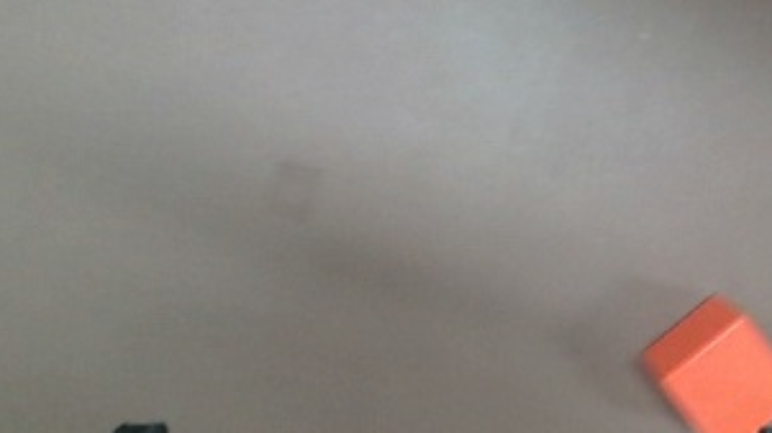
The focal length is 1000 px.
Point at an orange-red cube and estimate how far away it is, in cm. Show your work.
Position in the image: (716, 370)
Edges: (677, 411), (766, 338)
Size in pixels = √((766 − 677)² + (411 − 338)²) = 115 px
Physical size ≈ 5.5 cm
Distance = focal length × physical size / size in pixels = 1000 × 5.5 / 115 = 47.8 cm
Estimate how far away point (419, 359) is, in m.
0.504
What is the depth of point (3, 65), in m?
0.485
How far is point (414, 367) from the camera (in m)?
0.504
